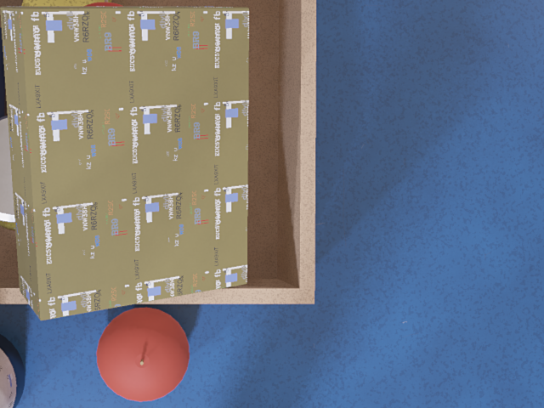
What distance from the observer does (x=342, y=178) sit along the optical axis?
701 mm

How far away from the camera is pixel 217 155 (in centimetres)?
53.3

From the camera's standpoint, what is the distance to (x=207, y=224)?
54.1 cm

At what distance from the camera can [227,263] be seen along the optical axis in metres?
0.556

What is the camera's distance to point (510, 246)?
719mm

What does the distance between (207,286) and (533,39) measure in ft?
1.287

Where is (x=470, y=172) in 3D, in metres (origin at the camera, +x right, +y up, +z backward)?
(0.178, 0.029, -0.716)

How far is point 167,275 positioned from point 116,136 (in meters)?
0.104

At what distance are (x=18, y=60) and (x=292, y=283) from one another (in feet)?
0.853

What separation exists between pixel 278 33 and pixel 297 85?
0.118 meters

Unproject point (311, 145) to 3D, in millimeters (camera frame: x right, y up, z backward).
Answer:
(29, 42, -576)

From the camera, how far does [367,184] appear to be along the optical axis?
0.704 meters

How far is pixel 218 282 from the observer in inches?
21.89

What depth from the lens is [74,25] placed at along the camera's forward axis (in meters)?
0.465

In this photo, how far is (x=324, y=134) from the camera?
0.700 meters

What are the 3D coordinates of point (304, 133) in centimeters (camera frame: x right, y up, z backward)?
(2.4, 5.1, -57.5)
